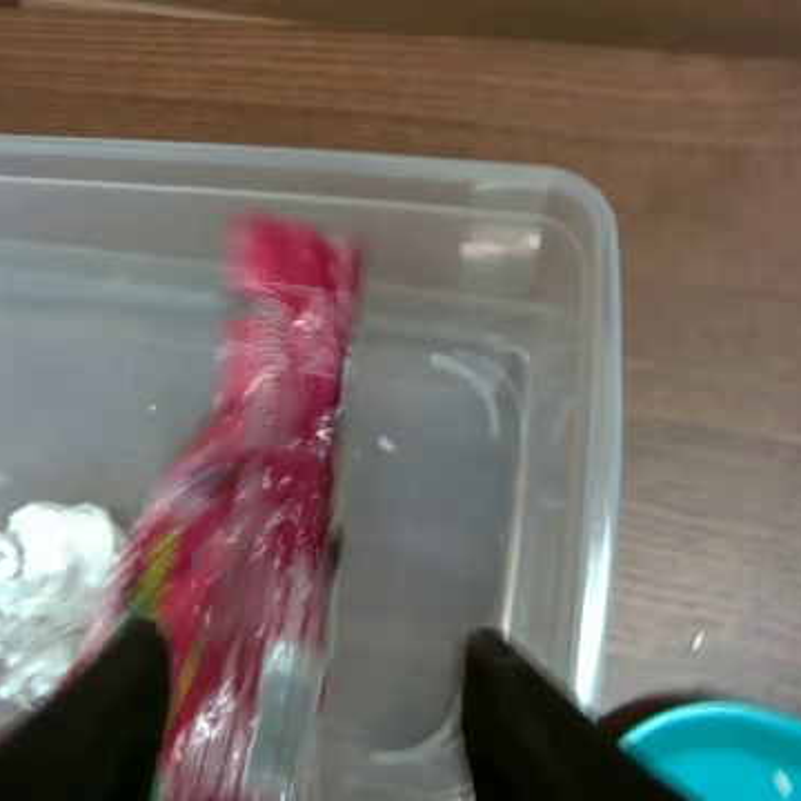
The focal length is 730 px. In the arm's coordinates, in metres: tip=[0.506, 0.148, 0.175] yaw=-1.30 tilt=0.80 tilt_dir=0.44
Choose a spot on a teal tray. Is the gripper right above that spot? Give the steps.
Teal tray: at (733, 753)
Where the gripper would land: (398, 653)
Offset right in the image ≈ 0.106 m
Offset up in the image ≈ -0.030 m
Image right, in the arm's axes = (cos(yaw), sin(yaw)) = (cos(-1.30), sin(-1.30)) = (0.267, -0.964)
Image up, in the arm's axes = (-sin(yaw), cos(yaw)) = (0.964, 0.267)
Move = offset right × image right + offset up × image up = 0.106 × (0.267, -0.964) + (-0.030) × (0.964, 0.267) = (-0.001, -0.110) m
Target = tip + move = (0.506, 0.148) + (-0.001, -0.110) = (0.505, 0.038) m
Distance to move = √((-0.001)² + (-0.110)²) = 0.110 m
Lined up (within 0.02 m)? 0.110 ≥ 0.02, so no
